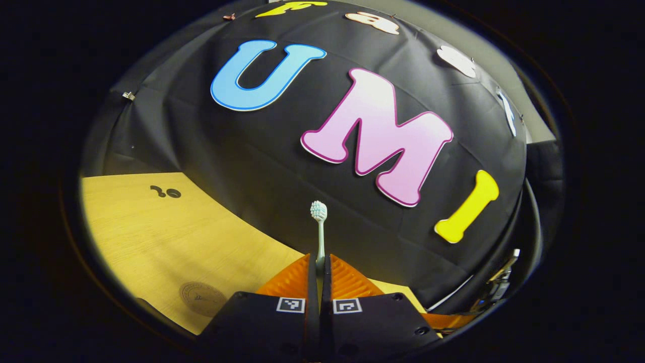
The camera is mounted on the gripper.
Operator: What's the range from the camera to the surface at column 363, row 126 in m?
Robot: 0.354
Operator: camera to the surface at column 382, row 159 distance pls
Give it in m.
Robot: 0.367
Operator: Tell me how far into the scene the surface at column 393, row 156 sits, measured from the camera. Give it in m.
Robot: 0.365
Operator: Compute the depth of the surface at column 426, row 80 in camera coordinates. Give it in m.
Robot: 0.324
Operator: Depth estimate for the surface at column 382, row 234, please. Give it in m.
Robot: 0.411
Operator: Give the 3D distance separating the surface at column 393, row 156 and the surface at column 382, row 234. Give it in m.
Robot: 0.242
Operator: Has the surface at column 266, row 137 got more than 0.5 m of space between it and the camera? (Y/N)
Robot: N.
